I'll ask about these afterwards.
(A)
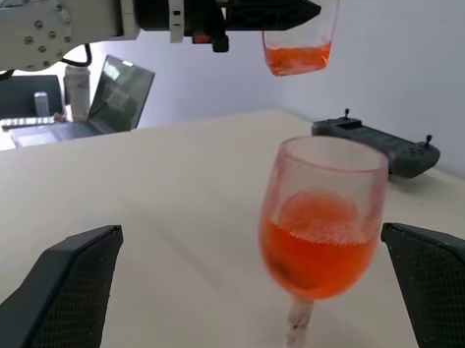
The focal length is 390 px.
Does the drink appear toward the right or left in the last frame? right
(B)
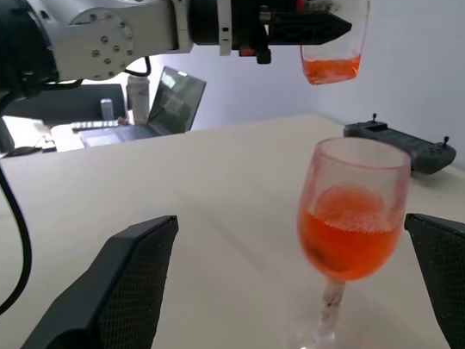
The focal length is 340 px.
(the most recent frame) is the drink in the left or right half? right
